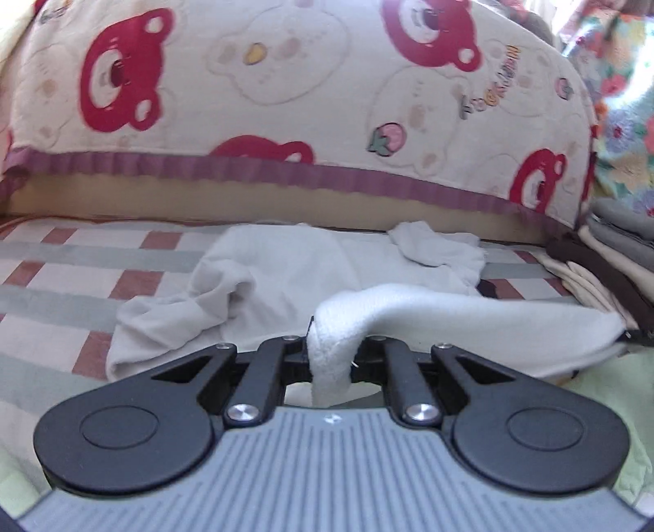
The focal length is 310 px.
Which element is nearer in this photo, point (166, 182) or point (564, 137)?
point (166, 182)

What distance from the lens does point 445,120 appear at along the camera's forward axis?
537mm

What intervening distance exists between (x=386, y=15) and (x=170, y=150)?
471 millimetres

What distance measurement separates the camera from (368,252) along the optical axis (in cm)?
51.4

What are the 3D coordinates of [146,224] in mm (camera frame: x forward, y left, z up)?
(503, 351, 58)

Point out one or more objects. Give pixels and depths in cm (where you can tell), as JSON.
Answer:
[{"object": "white garment", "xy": [449, 315]}, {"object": "striped bed sheet", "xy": [82, 266], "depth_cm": 34.9}, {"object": "bear-print quilt", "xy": [327, 102], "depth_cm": 49.0}]

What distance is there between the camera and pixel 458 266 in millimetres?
498

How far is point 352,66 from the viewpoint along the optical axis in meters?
0.468

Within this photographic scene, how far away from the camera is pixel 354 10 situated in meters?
0.424

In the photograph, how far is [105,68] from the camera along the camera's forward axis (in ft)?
1.205

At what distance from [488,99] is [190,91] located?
1.935 feet

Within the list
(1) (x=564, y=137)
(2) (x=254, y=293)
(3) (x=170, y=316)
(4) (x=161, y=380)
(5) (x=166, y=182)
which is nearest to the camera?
(4) (x=161, y=380)

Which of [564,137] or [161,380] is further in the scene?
[564,137]

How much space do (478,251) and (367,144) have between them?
298mm

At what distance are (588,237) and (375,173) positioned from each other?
505 millimetres

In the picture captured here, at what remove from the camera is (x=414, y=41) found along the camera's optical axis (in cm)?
46.3

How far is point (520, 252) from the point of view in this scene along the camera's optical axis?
2.216ft

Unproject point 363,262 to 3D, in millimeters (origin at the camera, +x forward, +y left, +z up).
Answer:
(485, -52, -12)
